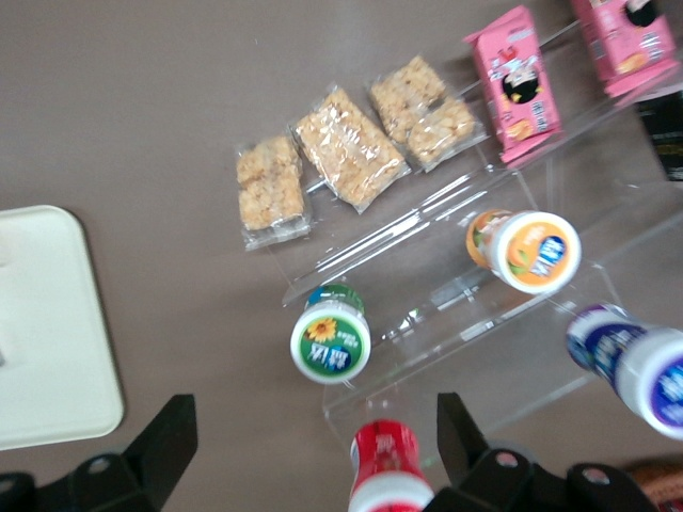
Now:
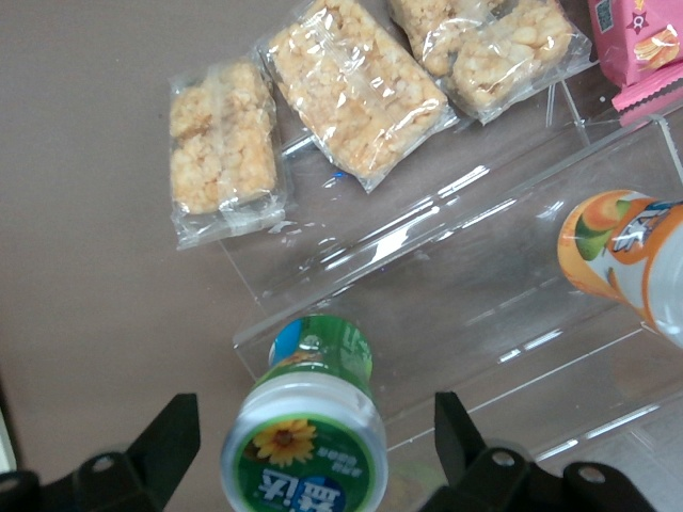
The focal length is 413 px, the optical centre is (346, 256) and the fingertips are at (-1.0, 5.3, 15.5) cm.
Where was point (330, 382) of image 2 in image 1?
[342, 304]
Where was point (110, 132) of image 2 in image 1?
[194, 179]
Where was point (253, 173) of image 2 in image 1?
[291, 204]
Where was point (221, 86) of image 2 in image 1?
[268, 152]
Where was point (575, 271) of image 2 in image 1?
[474, 254]
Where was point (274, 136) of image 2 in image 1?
[301, 180]
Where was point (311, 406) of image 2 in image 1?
[334, 312]
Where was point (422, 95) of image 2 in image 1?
[389, 157]
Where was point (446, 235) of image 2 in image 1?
[406, 236]
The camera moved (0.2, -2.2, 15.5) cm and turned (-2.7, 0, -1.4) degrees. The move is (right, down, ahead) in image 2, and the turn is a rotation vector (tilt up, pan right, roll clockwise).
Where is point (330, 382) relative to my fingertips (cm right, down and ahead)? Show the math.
Same point in image 1: (342, 304)
Lens distortion: small
With the camera's turn undone = (342, 304) rotated by (2.7, 0, 1.4) degrees = (341, 284)
Parallax in y = 284 − 382 = -98 px
Pixels from centre = 284 − 256 = 28 px
Depth = (focal length × move down − pixels from centre × move ahead) / parallax = (413 × (-2.2) − 28 × 15.5) / (-98) = (-908.6 − 434) / (-98) = -1342.6 / (-98) = 13.7 cm
Right of the camera = (x − centre x) × depth / focal length = (330 − 346) × 13.7 / 413 = -0.5 cm
Down from the camera = (y − centre y) × depth / focal length = (382 − 256) × 13.7 / 413 = 4.2 cm
Offset = (right, down, depth) − fingertips = (-0.5, 4.2, 13.7) − (-1.0, 5.3, 15.5) = (0.5, -1.1, -1.8) cm
Is that point where the fingertips would close? maybe
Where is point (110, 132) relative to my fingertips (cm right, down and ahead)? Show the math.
Same point in image 1: (194, 179)
Lens distortion: small
With the camera's turn undone = (194, 179) rotated by (2.7, 0, 1.4) degrees = (195, 155)
Parallax in x = 195 − 110 = 85 px
Pixels from centre = 195 − 346 = -151 px
Depth = (focal length × move right − pixels from centre × move ahead) / parallax = (413 × 0.2 − (-151) × 15.5) / 85 = (82.6 − (-2340.5)) / 85 = 2423.1 / 85 = 28.5 cm
Right of the camera ≈ -16.5 cm
Down from the camera ≈ -8.7 cm
Offset = (right, down, depth) − fingertips = (-16.5, -8.7, 28.5) − (-1.0, 5.3, 15.5) = (-15.5, -14.0, 13.0) cm
Is that point where the fingertips would close? no
